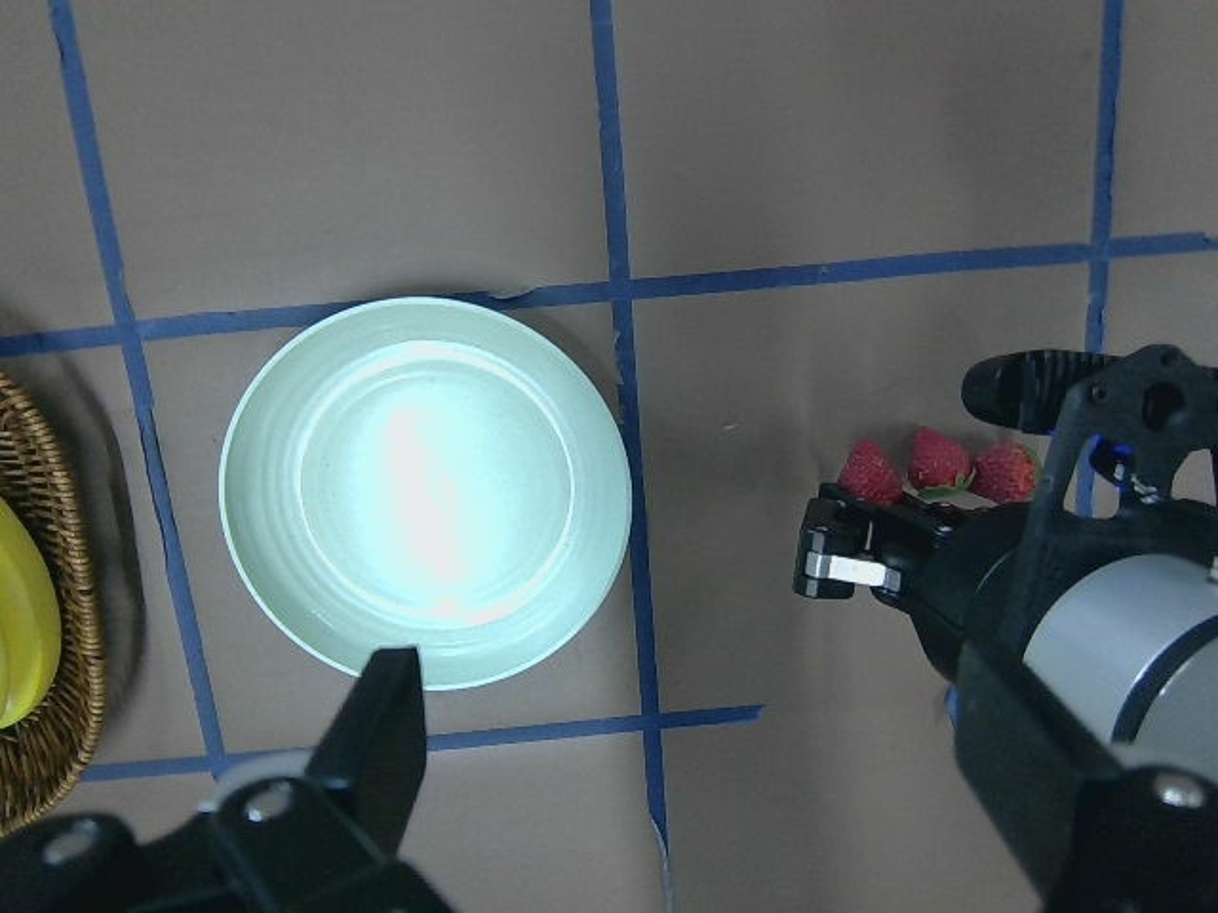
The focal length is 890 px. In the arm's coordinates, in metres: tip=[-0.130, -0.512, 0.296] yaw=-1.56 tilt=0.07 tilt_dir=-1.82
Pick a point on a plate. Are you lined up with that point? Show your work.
Plate: pixel (425, 476)
Where the gripper would land: (621, 401)
Offset right in the picture: about -0.099 m
Offset up in the picture: about -0.034 m
Picture right, in the arm's axes = (cos(yaw), sin(yaw)) = (cos(-1.56), sin(-1.56)) = (0.011, -1.000)
Picture up, in the arm's axes = (-sin(yaw), cos(yaw)) = (1.000, 0.011)
Move = offset right * picture right + offset up * picture up = -0.099 * (0.011, -1.000) + (-0.034) * (1.000, 0.011) = (-0.035, 0.099) m
Goal = tip + move = (-0.130, -0.512) + (-0.035, 0.099) = (-0.165, -0.413) m
Length of the move = sqrt((-0.035)^2 + 0.099^2) = 0.105 m
Lined up (within 0.02 m)? 0.105 >= 0.02, so no
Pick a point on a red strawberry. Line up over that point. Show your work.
Red strawberry: pixel (868, 476)
Where the gripper would land: (621, 401)
Offset right in the picture: about 0.121 m
Offset up in the picture: about -0.037 m
Picture right, in the arm's axes = (cos(yaw), sin(yaw)) = (cos(-1.56), sin(-1.56)) = (0.011, -1.000)
Picture up, in the arm's axes = (-sin(yaw), cos(yaw)) = (1.000, 0.011)
Move = offset right * picture right + offset up * picture up = 0.121 * (0.011, -1.000) + (-0.037) * (1.000, 0.011) = (-0.036, -0.121) m
Goal = tip + move = (-0.130, -0.512) + (-0.036, -0.121) = (-0.166, -0.633) m
Length of the move = sqrt((-0.036)^2 + (-0.121)^2) = 0.126 m
Already lined up (within 0.02 m)? 0.126 >= 0.02, so no
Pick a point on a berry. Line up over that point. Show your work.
Berry: pixel (941, 465)
Where the gripper would land: (621, 401)
Offset right in the picture: about 0.155 m
Offset up in the picture: about -0.032 m
Picture right, in the arm's axes = (cos(yaw), sin(yaw)) = (cos(-1.56), sin(-1.56)) = (0.011, -1.000)
Picture up, in the arm's axes = (-sin(yaw), cos(yaw)) = (1.000, 0.011)
Move = offset right * picture right + offset up * picture up = 0.155 * (0.011, -1.000) + (-0.032) * (1.000, 0.011) = (-0.030, -0.155) m
Goal = tip + move = (-0.130, -0.512) + (-0.030, -0.155) = (-0.160, -0.667) m
Length of the move = sqrt((-0.030)^2 + (-0.155)^2) = 0.158 m
Already lined up (within 0.02 m)? 0.158 >= 0.02, so no
